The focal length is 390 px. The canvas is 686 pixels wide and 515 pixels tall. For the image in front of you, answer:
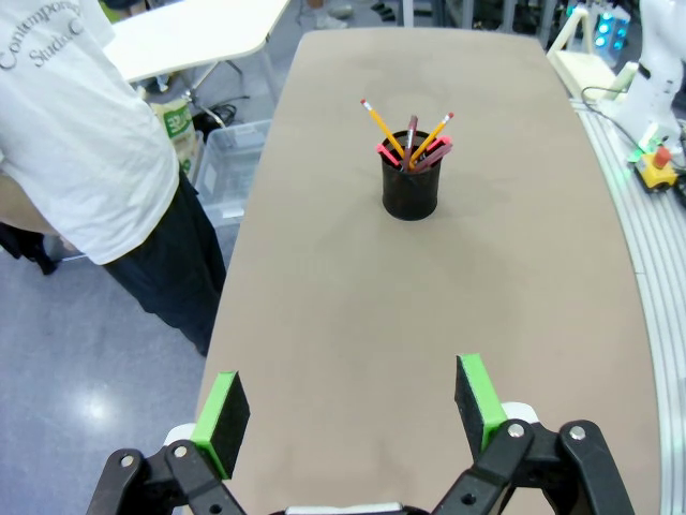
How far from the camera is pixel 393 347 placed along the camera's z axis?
46.3 cm

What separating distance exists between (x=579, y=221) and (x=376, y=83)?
1.536 ft

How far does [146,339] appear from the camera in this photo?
150.2cm

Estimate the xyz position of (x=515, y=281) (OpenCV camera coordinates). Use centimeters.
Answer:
(22.2, 2.3, 48.8)

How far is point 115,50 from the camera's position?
1.064 meters

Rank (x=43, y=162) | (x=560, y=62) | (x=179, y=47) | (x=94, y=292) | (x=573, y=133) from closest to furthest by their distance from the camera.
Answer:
(x=43, y=162)
(x=573, y=133)
(x=179, y=47)
(x=560, y=62)
(x=94, y=292)

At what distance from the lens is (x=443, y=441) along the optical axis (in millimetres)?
400

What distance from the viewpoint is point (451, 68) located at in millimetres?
738

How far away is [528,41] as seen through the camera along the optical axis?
79.7 centimetres

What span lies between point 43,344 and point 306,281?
1.866 metres

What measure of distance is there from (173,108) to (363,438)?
1780mm

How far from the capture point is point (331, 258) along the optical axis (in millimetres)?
534

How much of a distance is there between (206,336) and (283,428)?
2.418ft

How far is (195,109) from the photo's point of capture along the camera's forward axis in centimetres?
221.5

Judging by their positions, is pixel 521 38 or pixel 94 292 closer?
pixel 521 38

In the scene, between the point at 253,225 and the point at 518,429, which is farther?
the point at 253,225

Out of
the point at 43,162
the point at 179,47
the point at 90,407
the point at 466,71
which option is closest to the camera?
the point at 43,162

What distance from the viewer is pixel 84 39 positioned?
18.58 inches

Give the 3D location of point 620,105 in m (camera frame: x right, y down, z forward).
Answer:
(0.703, -0.410, 0.773)

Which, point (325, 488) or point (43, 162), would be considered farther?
point (43, 162)

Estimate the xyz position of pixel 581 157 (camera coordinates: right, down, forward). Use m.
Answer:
(0.414, -0.190, 0.588)

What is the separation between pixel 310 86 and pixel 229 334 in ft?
1.734

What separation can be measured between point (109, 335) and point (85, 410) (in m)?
0.372
